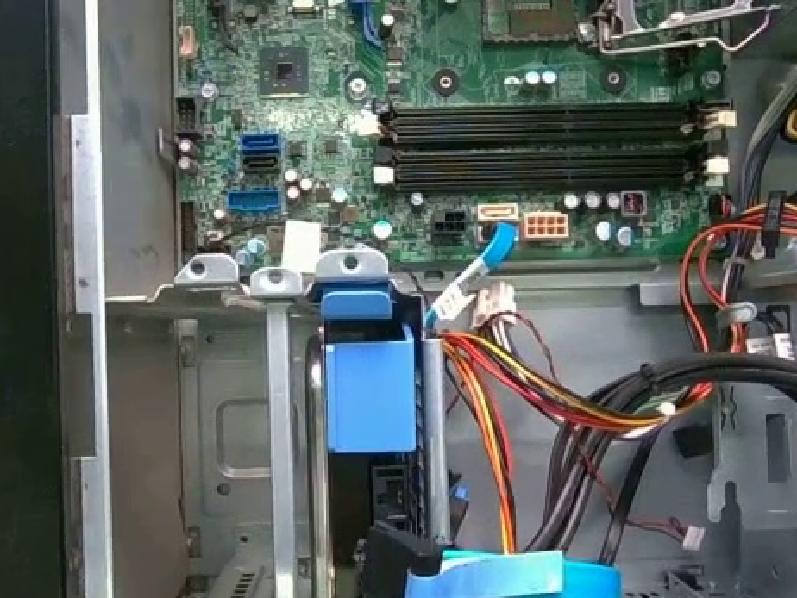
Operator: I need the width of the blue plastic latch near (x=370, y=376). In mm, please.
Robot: The real width of the blue plastic latch near (x=370, y=376) is roughly 21 millimetres.
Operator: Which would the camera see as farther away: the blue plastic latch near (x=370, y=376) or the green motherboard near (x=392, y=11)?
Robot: Comparing the green motherboard near (x=392, y=11) and the blue plastic latch near (x=370, y=376), the more distant object is the green motherboard.
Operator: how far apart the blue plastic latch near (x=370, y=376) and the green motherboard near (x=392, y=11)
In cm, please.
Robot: The blue plastic latch near (x=370, y=376) and the green motherboard near (x=392, y=11) sit about 21.0 centimetres from each other.
